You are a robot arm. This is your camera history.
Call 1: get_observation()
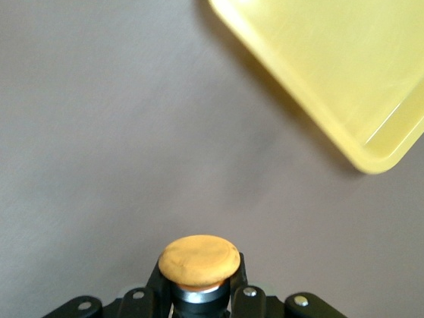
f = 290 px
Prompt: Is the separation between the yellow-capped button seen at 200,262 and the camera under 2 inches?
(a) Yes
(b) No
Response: b

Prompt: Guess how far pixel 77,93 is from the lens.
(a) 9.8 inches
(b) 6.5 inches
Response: a

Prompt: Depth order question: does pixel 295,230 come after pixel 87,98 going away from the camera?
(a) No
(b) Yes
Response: b

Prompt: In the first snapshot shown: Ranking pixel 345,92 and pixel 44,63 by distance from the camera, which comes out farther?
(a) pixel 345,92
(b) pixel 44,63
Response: a

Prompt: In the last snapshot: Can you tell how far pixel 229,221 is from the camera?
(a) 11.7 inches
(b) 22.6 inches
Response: a

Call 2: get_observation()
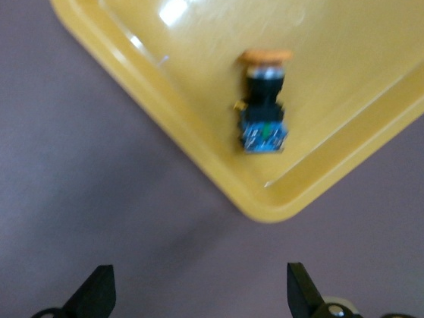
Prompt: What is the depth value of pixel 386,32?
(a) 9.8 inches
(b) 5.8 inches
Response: a

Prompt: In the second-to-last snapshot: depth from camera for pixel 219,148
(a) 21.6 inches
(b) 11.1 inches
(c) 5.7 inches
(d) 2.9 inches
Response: b

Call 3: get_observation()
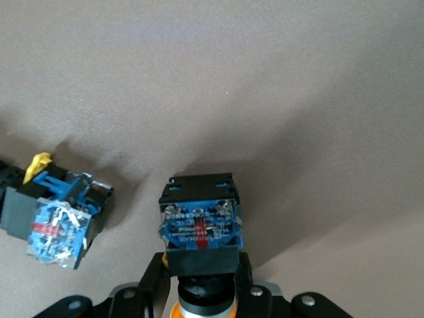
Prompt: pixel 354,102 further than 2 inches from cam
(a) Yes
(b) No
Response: a

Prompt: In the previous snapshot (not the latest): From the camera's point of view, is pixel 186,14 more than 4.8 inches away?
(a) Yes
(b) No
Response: a

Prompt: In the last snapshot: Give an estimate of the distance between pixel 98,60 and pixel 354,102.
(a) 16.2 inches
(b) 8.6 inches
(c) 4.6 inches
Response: c

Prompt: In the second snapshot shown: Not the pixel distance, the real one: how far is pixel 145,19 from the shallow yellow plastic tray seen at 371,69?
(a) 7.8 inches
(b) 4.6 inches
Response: a

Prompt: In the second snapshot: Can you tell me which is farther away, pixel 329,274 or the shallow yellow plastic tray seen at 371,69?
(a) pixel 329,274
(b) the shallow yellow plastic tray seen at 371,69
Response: a

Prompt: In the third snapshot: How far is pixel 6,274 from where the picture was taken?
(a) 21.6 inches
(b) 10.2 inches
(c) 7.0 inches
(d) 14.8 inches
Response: c

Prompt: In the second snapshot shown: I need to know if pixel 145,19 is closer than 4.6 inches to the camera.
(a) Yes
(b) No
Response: b

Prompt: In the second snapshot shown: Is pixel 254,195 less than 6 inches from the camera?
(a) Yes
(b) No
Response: b

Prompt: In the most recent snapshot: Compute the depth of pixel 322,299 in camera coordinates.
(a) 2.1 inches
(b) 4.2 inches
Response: b

